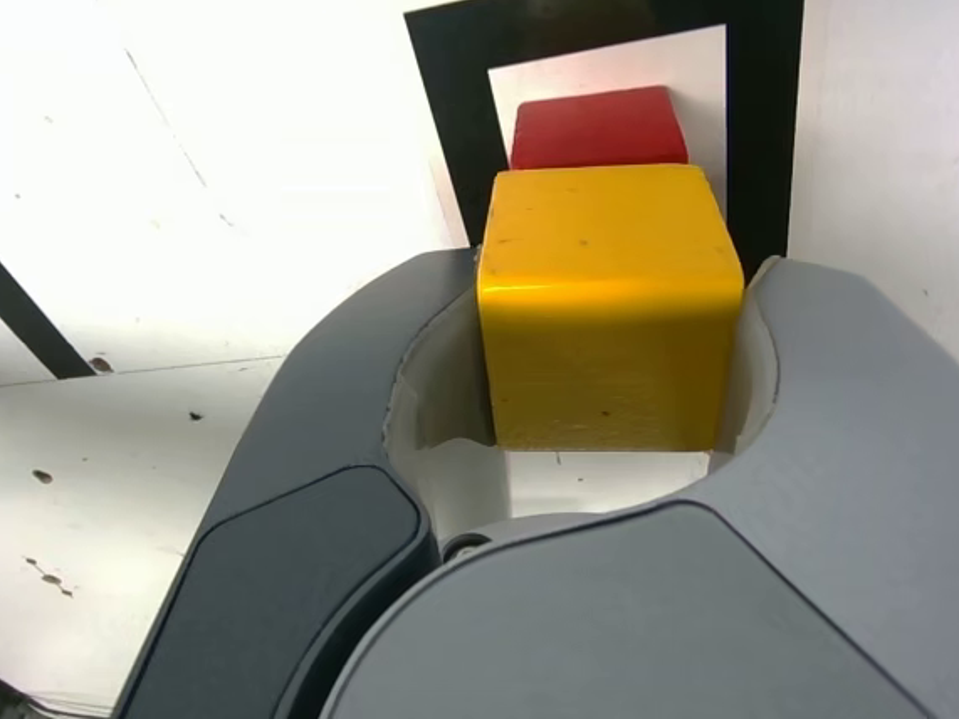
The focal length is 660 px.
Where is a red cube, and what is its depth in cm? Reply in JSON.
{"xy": [600, 130], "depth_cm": 15.6}
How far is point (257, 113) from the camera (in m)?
0.188
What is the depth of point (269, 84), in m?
0.182
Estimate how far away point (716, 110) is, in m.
0.176
